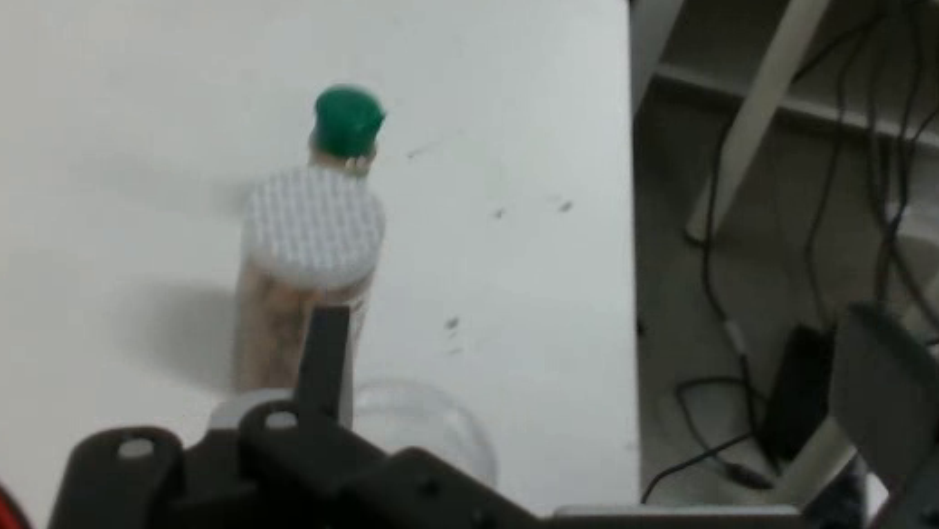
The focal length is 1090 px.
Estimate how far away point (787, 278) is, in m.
1.521
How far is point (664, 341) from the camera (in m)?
1.386
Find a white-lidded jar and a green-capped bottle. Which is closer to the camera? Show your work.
White-lidded jar: pixel (306, 272), depth ≈ 47.9 cm
Green-capped bottle: pixel (348, 124), depth ≈ 57.4 cm
Compare the depths: 47.9 < 57.4
Closer to the camera: white-lidded jar
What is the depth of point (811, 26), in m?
1.284
